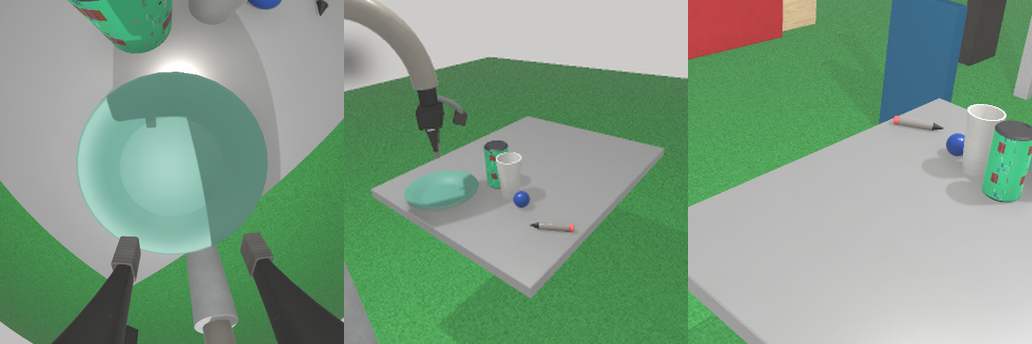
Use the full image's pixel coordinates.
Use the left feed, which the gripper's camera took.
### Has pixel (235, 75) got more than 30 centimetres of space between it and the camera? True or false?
False

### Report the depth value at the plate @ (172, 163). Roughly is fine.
21 centimetres

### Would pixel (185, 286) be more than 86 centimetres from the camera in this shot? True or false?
True

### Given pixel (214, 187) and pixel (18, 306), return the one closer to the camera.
Pixel (214, 187)

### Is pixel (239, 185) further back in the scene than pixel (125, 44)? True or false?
True

